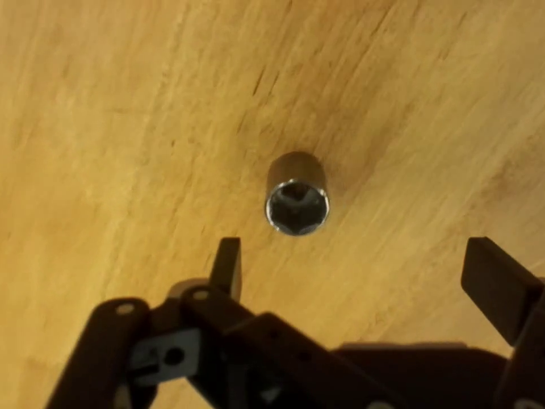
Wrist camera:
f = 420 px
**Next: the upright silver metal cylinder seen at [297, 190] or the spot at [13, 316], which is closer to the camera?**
The upright silver metal cylinder seen at [297, 190].

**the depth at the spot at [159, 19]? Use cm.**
16.9 cm.

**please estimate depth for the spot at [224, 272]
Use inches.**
5.1 in.

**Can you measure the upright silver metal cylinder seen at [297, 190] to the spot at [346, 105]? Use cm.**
4.4 cm.

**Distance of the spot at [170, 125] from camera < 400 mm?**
Yes.

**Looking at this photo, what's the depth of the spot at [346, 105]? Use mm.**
184 mm.

